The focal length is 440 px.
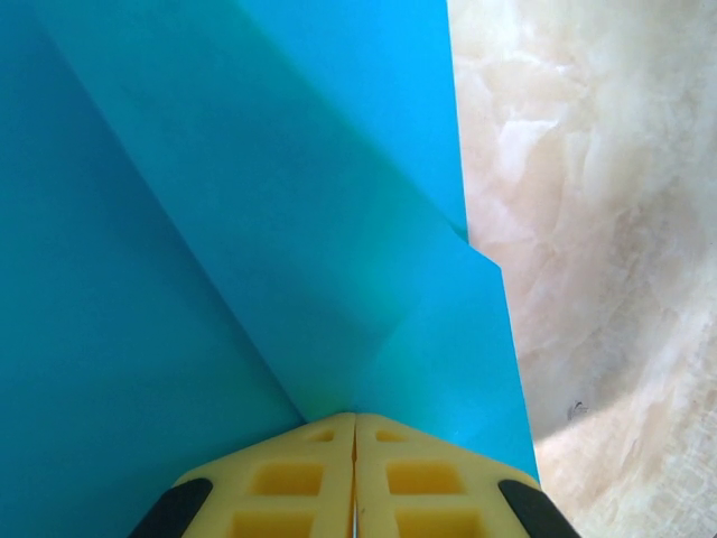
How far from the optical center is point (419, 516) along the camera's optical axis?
58mm

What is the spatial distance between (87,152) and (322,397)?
0.057 metres

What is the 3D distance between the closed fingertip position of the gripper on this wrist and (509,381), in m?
0.051

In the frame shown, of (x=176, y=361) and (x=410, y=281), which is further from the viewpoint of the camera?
(x=410, y=281)

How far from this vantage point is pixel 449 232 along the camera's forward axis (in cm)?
9.5

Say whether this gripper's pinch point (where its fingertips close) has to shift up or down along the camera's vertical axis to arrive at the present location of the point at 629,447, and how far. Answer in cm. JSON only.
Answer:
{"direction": "down", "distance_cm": 4.5}

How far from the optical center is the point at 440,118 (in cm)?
8.6

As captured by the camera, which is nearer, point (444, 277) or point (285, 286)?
point (285, 286)

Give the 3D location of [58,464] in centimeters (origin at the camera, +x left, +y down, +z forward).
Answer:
(4.2, 2.8, 6.3)

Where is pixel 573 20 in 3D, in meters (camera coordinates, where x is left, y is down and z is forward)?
(-0.052, -0.059, 0.102)

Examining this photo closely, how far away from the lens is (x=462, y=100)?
0.089 m

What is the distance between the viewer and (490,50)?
0.090 meters

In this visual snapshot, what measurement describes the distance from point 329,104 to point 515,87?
49mm

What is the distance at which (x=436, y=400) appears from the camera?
0.106 m

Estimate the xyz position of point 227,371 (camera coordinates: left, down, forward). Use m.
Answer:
(0.021, 0.017, 0.074)

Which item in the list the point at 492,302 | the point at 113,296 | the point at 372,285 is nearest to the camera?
the point at 113,296

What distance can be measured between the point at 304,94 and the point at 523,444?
0.401ft

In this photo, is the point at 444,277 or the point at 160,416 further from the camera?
the point at 444,277

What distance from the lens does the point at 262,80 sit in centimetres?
6.5

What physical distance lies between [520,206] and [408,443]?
6.5 centimetres

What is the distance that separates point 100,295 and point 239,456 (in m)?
0.033

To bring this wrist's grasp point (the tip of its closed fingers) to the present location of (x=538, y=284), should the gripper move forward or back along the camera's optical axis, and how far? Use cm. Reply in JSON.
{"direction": "forward", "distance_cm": 2.8}

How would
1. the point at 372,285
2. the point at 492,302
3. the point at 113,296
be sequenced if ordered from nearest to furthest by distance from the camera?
the point at 113,296, the point at 372,285, the point at 492,302

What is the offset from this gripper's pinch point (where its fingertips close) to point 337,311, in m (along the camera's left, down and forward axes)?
(0.003, -0.027, -0.010)

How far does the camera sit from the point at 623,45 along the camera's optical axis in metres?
0.116

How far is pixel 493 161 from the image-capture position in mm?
98
